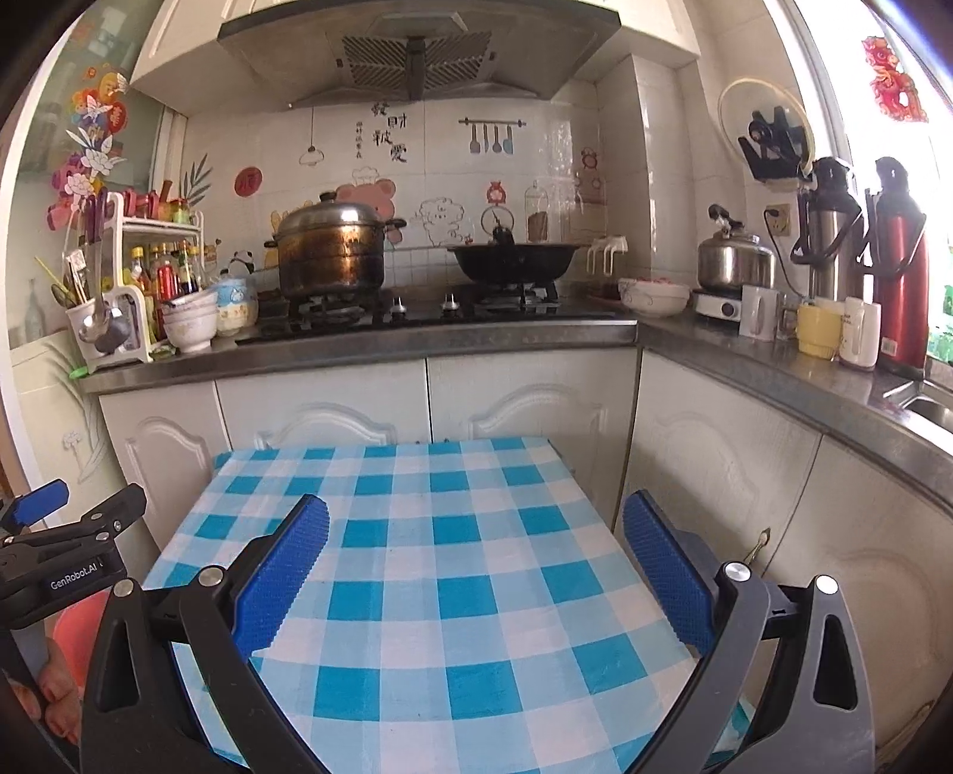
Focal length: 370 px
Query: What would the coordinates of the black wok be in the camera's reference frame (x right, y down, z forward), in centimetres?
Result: (2.7, -27.5, 74.7)
